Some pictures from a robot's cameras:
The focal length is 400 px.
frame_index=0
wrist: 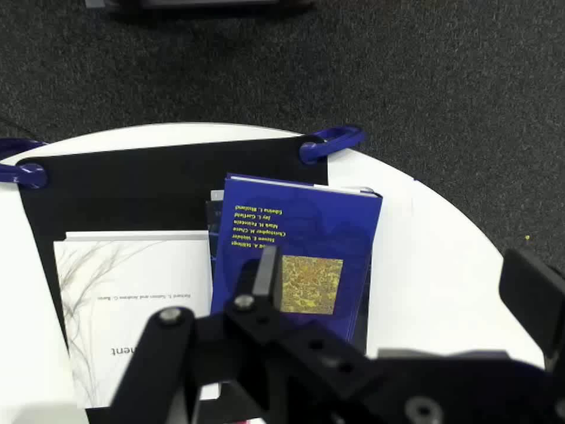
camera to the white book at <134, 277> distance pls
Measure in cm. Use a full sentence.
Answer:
Measured from the camera, the white book at <134, 277> is 50.9 centimeters away.
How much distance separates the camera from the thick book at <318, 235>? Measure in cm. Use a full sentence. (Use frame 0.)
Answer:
The camera sees the thick book at <318, 235> at a depth of 46.9 centimeters.
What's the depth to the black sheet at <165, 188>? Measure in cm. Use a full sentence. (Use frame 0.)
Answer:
The range from the camera to the black sheet at <165, 188> is 51.8 centimeters.
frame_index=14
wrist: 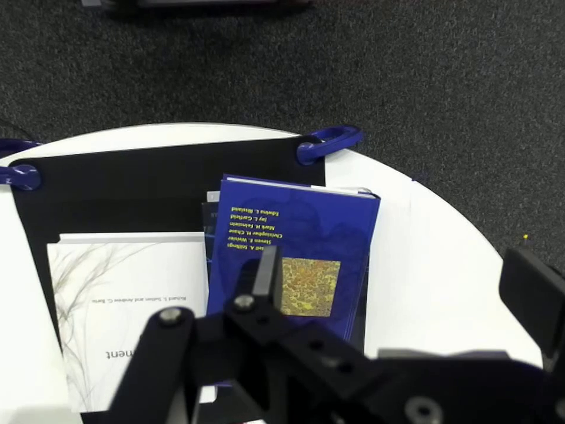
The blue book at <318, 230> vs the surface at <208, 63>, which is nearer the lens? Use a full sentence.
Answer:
Between the surface at <208, 63> and the blue book at <318, 230>, the nearer to the camera turns out to be the blue book at <318, 230>.
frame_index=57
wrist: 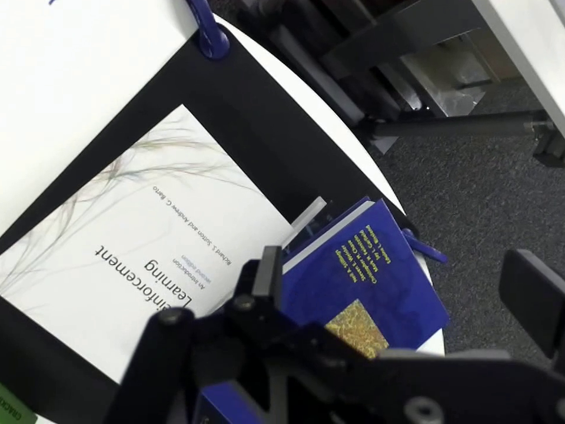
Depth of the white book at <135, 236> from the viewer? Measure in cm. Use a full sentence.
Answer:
The z-distance from the camera to the white book at <135, 236> is 40.2 centimeters.
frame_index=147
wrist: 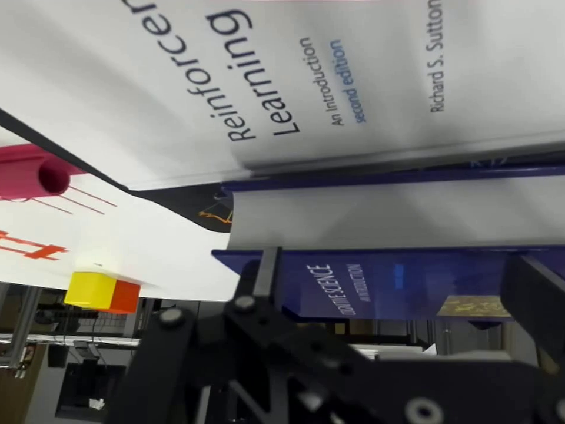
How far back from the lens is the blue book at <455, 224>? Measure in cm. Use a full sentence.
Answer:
The z-distance from the camera to the blue book at <455, 224> is 15.4 centimeters.
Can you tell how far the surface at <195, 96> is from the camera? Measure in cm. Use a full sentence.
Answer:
The camera is separated from the surface at <195, 96> by 14.7 centimeters.
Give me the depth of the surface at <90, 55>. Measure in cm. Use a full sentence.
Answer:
The range from the camera to the surface at <90, 55> is 13.3 centimeters.
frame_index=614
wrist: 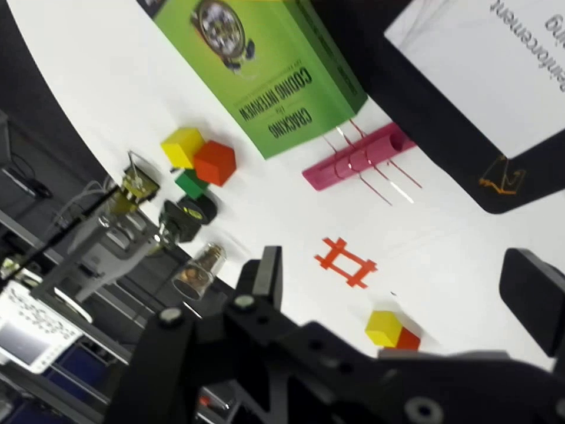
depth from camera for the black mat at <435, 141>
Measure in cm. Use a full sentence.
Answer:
The black mat at <435, 141> has a depth from the camera of 48.8 centimeters.
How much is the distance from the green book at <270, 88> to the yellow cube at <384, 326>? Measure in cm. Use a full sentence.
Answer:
A string stretched from the green book at <270, 88> to the yellow cube at <384, 326> would measure 53.9 centimeters.
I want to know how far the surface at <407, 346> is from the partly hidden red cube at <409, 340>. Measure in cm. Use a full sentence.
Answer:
The partly hidden red cube at <409, 340> lies at a distance from the surface at <407, 346> of about 1.4 centimeters.
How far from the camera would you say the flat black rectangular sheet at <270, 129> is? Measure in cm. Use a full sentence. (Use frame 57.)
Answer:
The range from the camera to the flat black rectangular sheet at <270, 129> is 45.8 centimeters.
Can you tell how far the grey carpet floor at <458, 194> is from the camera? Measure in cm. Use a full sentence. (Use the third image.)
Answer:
The grey carpet floor at <458, 194> appears at a camera distance of 142.1 centimeters.
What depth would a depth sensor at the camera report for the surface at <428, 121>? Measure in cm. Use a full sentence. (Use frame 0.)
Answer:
Seen from the camera, the surface at <428, 121> lies at a depth of 126.7 centimeters.
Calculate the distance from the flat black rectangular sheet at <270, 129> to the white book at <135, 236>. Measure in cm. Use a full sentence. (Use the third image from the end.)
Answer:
The white book at <135, 236> lies at a distance from the flat black rectangular sheet at <270, 129> of about 18.3 centimeters.
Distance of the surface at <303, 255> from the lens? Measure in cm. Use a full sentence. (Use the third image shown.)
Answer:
Seen from the camera, the surface at <303, 255> lies at a depth of 40.9 centimeters.
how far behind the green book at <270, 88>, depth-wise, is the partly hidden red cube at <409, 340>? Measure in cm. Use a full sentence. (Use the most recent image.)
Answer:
The difference in camera distance, the partly hidden red cube at <409, 340> minus the green book at <270, 88>, is 32.5 centimeters.
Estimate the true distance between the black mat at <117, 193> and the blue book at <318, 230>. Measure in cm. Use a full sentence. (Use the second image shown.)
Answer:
The distance separating the black mat at <117, 193> and the blue book at <318, 230> is roughly 25.0 centimeters.
